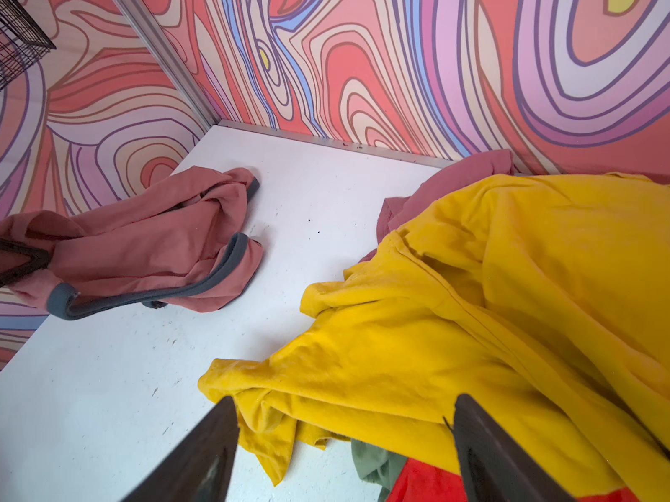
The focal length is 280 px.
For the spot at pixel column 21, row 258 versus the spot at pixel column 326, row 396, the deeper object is the spot at pixel column 21, row 258.
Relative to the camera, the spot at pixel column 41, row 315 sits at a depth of 23.2 inches.
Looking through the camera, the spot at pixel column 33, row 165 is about 20.4 inches away.
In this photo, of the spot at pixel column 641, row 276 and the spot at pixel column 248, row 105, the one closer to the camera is the spot at pixel column 641, row 276.
